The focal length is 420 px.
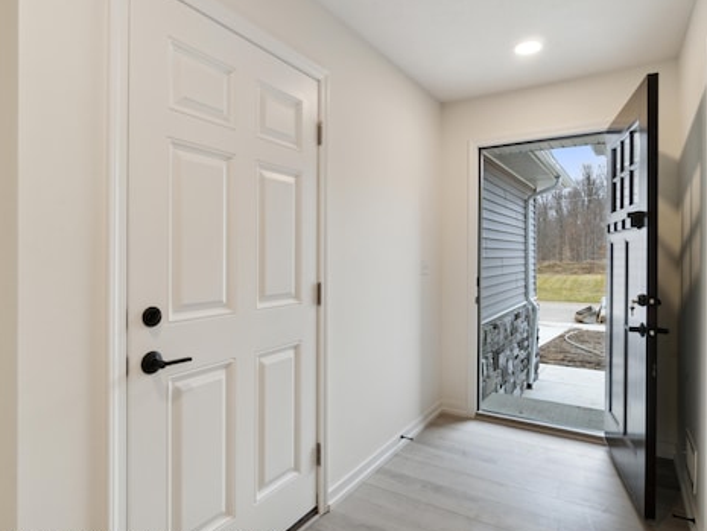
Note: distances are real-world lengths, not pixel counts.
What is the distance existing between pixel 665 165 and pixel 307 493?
111 inches

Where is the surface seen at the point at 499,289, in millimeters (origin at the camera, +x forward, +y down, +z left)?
(4127, 234, -1471)

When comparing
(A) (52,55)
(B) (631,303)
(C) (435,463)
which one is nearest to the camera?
(A) (52,55)

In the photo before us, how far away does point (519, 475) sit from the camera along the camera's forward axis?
2.44 meters

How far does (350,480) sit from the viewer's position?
236cm

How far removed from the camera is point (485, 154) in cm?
333

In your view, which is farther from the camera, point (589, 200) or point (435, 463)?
point (589, 200)

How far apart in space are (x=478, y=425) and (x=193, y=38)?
3.02 meters

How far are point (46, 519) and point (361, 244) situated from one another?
172 cm

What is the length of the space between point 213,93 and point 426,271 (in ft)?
6.91

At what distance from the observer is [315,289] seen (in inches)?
81.8

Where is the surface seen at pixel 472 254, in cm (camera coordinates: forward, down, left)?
(329, -9, -95)

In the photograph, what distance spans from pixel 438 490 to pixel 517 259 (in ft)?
10.2

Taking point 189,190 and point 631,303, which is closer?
point 189,190

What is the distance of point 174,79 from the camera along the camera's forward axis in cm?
141

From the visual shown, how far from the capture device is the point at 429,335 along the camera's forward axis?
329 centimetres

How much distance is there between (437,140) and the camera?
10.9 feet

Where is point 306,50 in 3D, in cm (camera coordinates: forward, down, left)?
(197, -104, 22)

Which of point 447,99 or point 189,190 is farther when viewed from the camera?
point 447,99

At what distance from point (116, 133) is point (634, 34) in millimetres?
2659

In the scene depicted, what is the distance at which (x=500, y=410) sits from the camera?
338 cm

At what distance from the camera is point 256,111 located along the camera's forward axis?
67.0 inches

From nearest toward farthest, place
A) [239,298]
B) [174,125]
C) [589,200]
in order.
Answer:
[174,125] < [239,298] < [589,200]
